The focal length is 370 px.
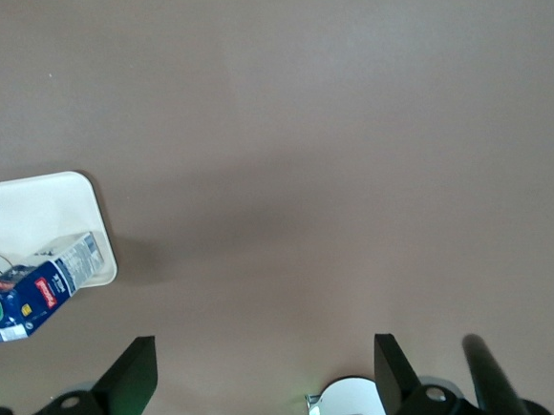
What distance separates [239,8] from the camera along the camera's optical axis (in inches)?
21.83

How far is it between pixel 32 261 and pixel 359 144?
550 mm

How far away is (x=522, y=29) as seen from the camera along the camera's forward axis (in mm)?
529

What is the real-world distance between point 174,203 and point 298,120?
0.856 ft

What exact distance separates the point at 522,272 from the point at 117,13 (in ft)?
2.634

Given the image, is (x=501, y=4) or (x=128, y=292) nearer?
(x=501, y=4)

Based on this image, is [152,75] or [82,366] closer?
[152,75]

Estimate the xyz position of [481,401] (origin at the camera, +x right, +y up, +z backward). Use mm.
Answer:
(62, -59, -108)

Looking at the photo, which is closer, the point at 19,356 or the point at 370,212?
the point at 370,212

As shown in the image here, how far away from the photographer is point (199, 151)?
62.6 centimetres

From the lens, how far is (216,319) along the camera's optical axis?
0.721 m

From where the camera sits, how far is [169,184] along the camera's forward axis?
64.8 centimetres

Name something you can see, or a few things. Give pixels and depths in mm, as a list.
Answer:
- tray [49,206]: 677 mm
- milk [30,301]: 529 mm

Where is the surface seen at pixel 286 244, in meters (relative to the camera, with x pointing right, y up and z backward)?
(0.017, -0.066, -0.662)

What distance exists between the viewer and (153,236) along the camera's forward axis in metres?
0.680

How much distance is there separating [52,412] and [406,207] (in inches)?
23.42

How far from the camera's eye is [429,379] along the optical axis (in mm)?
724

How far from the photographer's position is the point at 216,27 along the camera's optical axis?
1.856ft
